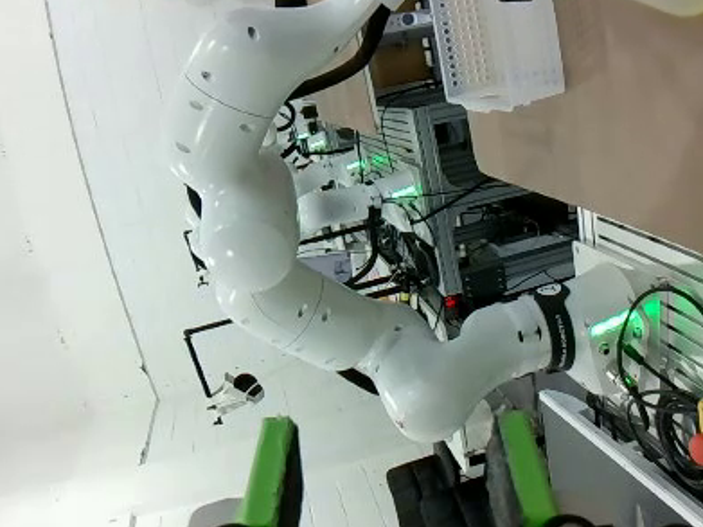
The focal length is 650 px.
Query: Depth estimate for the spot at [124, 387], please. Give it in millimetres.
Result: 4643 mm
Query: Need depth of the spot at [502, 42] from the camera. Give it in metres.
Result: 0.647 m
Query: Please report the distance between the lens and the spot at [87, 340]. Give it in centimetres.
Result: 449.7 cm
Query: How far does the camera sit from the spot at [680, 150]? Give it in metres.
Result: 0.514 m
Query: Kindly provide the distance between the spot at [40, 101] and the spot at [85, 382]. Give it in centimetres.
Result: 206.0 cm
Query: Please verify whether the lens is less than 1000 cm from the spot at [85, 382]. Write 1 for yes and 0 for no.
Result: 1
